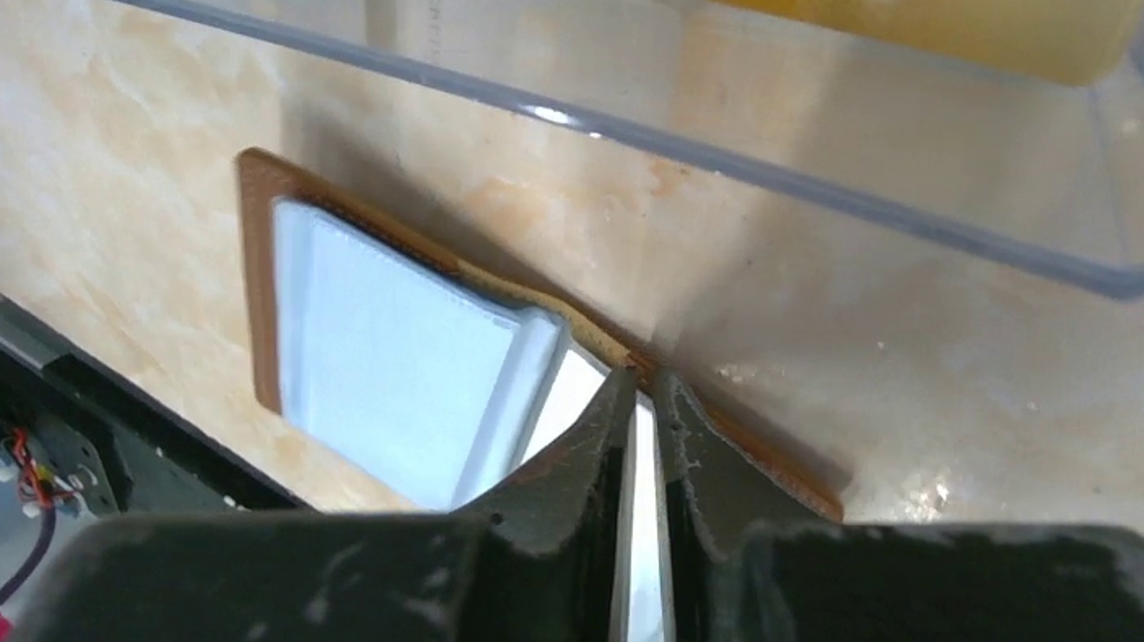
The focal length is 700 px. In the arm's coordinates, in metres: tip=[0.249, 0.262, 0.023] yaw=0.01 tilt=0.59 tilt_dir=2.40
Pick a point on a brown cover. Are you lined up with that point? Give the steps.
Brown cover: pixel (275, 180)
Where the gripper would land: (665, 357)
Gap right in the image ≈ -0.096 m
Gap up in the image ≈ 0.031 m
Image right, in the arm's axes = (cos(yaw), sin(yaw)) = (cos(0.01), sin(0.01)) = (1.000, 0.010)
Image up, in the arm's axes = (-sin(yaw), cos(yaw)) = (-0.010, 1.000)
Move = gap right × image right + gap up × image up = -0.096 × (1.000, 0.010) + 0.031 × (-0.010, 1.000) = (-0.096, 0.030) m
Target = tip + move = (0.249, 0.262) + (-0.096, 0.030) = (0.153, 0.292) m
Length of the move = √((-0.096)² + 0.030²) = 0.101 m
Lined up (within 0.02 m)? 0.101 ≥ 0.02, so no
